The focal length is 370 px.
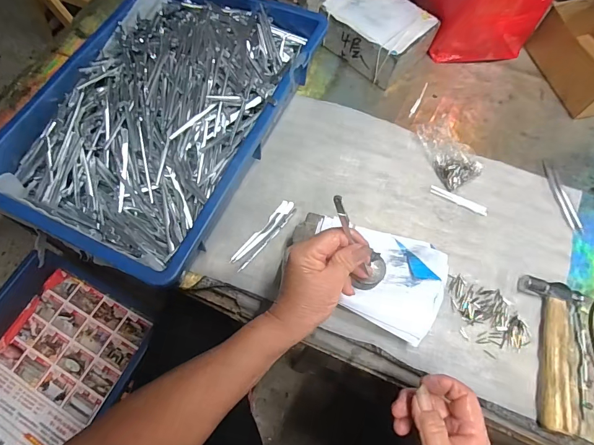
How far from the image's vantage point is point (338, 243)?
33.5 cm

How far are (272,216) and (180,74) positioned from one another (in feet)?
0.704

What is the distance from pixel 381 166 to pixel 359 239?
0.637 feet

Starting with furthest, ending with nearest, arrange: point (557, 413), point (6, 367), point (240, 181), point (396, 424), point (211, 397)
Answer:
point (6, 367)
point (240, 181)
point (557, 413)
point (396, 424)
point (211, 397)

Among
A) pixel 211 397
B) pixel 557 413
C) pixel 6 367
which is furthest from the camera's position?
pixel 6 367

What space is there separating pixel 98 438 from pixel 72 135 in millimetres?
325

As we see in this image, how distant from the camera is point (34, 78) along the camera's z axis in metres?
0.539

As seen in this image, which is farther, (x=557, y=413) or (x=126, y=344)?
(x=126, y=344)

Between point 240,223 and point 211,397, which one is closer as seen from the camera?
point 211,397

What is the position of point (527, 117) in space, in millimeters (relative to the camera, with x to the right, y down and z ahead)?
(322, -147, 560)

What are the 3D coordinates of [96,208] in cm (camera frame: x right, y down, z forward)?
(-23.5, -1.6, 41.5)

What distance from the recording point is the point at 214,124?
17.66 inches

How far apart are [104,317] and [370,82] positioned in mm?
607

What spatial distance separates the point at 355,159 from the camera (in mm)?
509

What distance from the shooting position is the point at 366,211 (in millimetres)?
483

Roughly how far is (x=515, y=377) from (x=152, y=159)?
46.7cm

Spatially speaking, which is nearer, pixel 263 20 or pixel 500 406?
pixel 500 406

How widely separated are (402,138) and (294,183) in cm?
16.3

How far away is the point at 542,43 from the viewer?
580mm

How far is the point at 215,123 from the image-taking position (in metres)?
0.449

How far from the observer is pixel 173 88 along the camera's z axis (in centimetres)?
45.3

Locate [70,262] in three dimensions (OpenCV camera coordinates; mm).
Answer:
(-430, 75, 664)

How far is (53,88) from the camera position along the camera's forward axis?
1.458 feet
